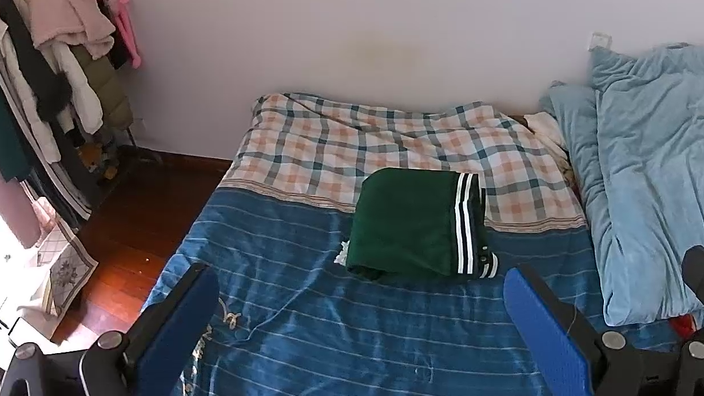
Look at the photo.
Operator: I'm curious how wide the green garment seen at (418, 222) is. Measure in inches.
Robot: Maybe 11.2 inches.
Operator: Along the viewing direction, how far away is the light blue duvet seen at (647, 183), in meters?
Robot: Close to 0.723 meters.
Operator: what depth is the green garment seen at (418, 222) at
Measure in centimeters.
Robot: Looks like 73.8 centimeters.
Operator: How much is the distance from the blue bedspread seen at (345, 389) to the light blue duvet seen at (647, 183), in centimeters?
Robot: Around 91.8 centimeters, point to point.
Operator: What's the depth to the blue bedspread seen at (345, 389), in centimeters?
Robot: Looks like 57.1 centimeters.
